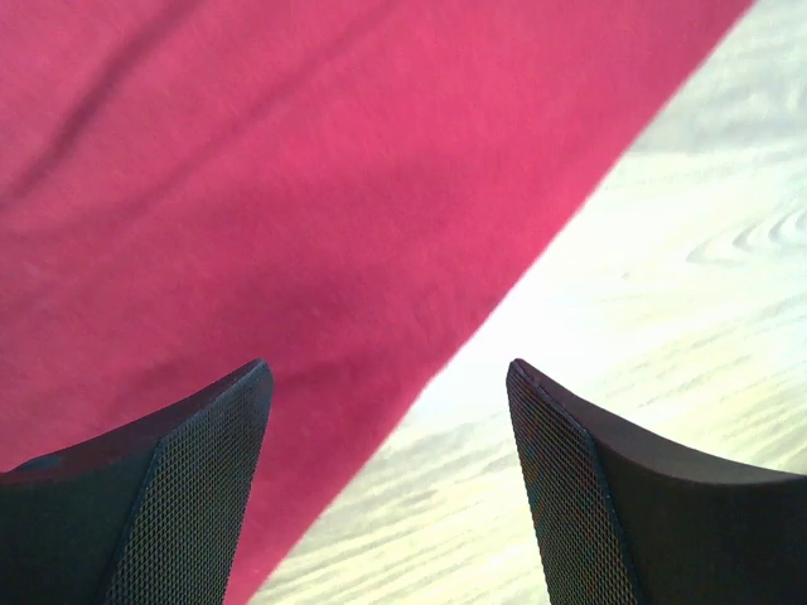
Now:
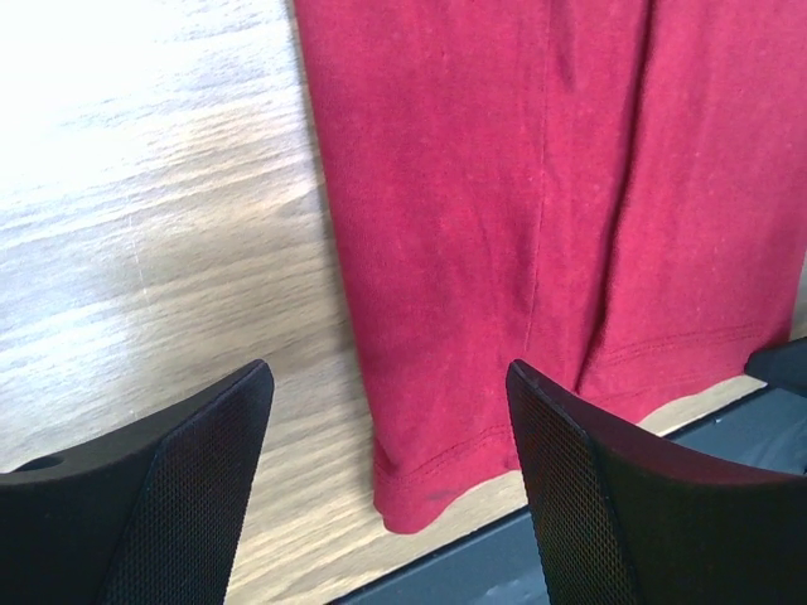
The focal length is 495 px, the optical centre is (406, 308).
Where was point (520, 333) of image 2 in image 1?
hidden
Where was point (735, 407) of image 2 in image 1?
hidden
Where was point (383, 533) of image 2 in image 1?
out of view
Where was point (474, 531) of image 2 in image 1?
out of view
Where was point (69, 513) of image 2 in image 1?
on the gripper
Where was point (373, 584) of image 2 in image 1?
out of view
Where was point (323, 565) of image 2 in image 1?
out of view
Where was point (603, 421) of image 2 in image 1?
on the gripper
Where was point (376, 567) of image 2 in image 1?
out of view
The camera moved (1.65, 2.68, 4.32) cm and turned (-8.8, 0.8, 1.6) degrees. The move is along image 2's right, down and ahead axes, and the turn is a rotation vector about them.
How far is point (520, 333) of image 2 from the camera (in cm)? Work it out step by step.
In image 1: hidden, so can't triangulate
Depth ≈ 21.0 cm
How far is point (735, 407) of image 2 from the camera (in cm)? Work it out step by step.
In image 1: hidden, so can't triangulate
Depth ≈ 30.3 cm
